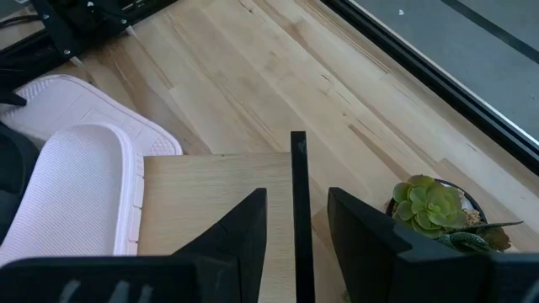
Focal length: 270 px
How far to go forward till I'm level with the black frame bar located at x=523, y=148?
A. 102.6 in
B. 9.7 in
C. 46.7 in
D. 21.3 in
B. 9.7 in
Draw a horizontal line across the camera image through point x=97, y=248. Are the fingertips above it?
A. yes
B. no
A. yes
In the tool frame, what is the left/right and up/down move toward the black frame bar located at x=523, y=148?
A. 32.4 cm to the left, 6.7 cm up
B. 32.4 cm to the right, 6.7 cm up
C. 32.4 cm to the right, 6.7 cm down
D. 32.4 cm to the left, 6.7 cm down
C. 32.4 cm to the right, 6.7 cm down
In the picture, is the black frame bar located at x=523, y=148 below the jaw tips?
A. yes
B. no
B. no
